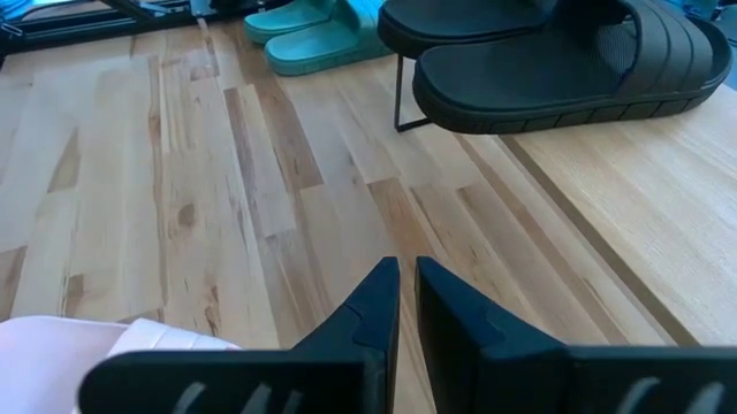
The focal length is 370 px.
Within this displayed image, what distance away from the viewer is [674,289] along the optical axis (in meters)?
0.19

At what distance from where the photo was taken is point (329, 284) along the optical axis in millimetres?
353

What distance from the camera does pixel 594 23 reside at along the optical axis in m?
0.31

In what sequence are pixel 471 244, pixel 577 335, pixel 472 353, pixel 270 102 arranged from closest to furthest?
pixel 472 353
pixel 577 335
pixel 471 244
pixel 270 102

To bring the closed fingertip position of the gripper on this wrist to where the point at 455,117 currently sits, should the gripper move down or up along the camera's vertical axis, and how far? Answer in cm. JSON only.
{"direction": "up", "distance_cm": 7.9}

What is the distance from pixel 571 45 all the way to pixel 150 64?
0.60 metres

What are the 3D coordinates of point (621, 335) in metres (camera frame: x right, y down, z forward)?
(0.217, 0.111, 0.324)

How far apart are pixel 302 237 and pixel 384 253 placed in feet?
0.28

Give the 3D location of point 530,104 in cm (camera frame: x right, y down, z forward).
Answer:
(10.5, -7.0, 24.9)

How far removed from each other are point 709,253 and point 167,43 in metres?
0.75

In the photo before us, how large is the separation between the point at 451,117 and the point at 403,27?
0.341 ft

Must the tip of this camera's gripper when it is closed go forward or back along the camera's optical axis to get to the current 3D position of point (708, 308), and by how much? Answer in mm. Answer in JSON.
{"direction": "forward", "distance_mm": 73}

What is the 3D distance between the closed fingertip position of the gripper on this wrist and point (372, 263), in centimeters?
26.1

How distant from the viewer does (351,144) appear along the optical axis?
47.3 cm

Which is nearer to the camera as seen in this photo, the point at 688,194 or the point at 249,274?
the point at 688,194

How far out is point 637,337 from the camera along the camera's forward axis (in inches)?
12.70

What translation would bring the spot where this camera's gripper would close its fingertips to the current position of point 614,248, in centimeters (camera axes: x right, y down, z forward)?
(12.2, 0.4, 9.5)

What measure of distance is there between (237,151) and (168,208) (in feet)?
0.35

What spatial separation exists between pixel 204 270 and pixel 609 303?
386 millimetres

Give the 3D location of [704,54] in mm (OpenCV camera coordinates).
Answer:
(241, -113, 270)

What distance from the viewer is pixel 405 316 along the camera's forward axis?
334mm

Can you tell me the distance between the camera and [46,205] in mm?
412

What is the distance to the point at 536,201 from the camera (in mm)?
417

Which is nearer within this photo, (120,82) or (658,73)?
(658,73)

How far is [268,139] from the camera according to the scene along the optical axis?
1.574ft

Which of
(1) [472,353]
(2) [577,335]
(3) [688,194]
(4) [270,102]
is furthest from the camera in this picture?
(4) [270,102]
